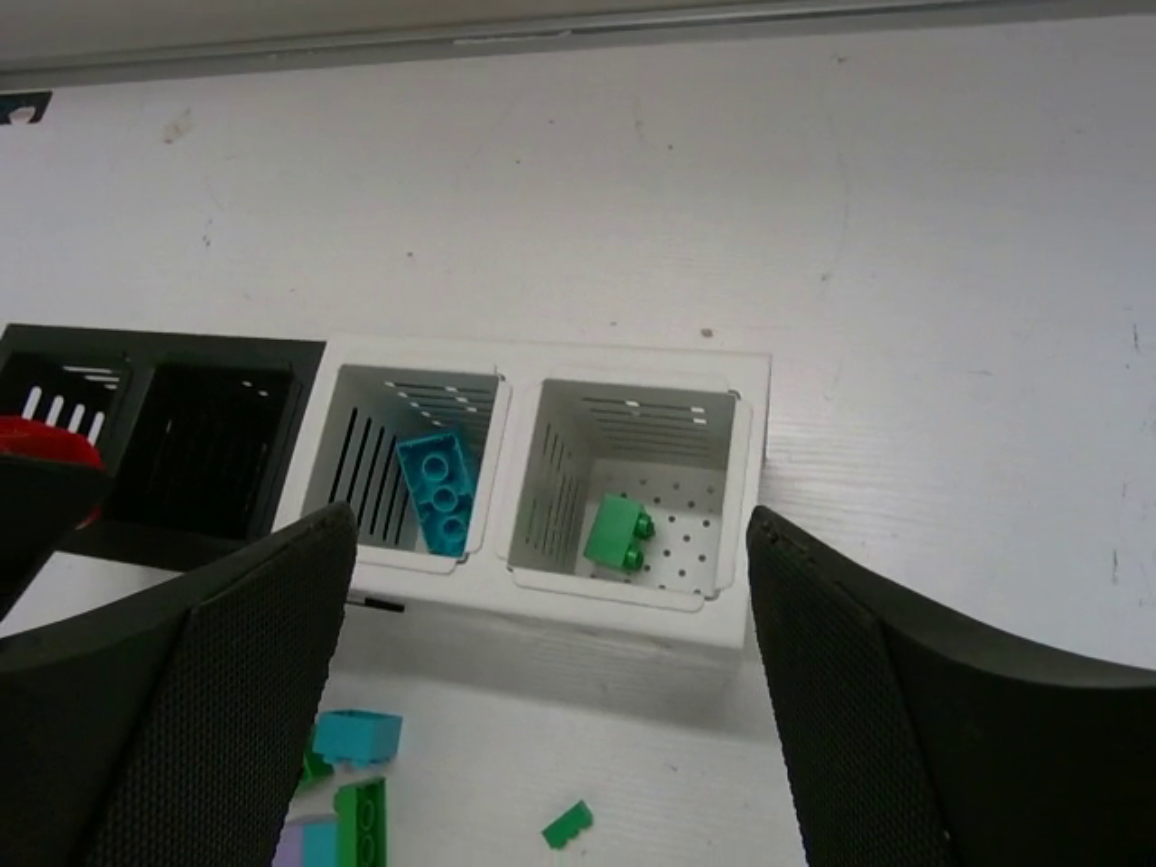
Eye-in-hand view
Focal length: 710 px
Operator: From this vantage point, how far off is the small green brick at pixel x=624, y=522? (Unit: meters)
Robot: In this image, the depth of the small green brick at pixel x=624, y=522 is roughly 0.327 meters.
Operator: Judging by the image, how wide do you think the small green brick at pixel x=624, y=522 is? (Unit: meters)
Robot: A gripper closing on the small green brick at pixel x=624, y=522 needs an opening of about 0.022 meters.
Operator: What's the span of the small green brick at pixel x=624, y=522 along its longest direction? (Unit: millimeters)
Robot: At full length, the small green brick at pixel x=624, y=522 measures close to 32 millimeters.
